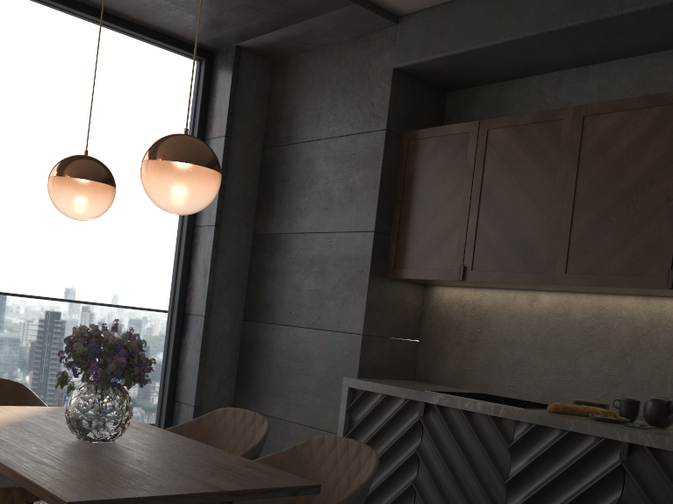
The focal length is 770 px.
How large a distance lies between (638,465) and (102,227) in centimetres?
345

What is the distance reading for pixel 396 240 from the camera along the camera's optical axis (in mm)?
4556

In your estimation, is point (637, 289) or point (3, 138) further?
point (3, 138)

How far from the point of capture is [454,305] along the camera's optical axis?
15.1 feet

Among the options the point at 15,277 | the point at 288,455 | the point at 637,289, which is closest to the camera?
the point at 288,455

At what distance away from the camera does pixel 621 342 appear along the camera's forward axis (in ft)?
12.4

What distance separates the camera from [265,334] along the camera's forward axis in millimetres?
5129

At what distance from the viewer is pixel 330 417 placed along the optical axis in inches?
179

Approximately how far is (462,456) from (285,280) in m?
1.86

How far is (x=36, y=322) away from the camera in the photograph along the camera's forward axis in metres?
4.66

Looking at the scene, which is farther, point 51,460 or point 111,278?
point 111,278

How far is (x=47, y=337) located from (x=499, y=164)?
2853 millimetres

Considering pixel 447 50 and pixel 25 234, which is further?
pixel 25 234

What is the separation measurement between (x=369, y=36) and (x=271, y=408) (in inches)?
94.2

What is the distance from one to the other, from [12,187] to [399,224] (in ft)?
7.45

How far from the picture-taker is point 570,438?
3.29 meters

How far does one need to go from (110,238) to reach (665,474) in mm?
3530

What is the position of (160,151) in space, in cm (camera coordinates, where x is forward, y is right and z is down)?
(225, -50, -29)

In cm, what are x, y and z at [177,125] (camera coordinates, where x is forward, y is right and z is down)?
(531, -107, -84)

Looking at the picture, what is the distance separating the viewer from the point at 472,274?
4.10 metres

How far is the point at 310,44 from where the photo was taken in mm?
5100

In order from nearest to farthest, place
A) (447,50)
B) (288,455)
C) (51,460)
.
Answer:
(51,460), (288,455), (447,50)

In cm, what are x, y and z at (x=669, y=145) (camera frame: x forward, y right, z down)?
(343, 145, -46)
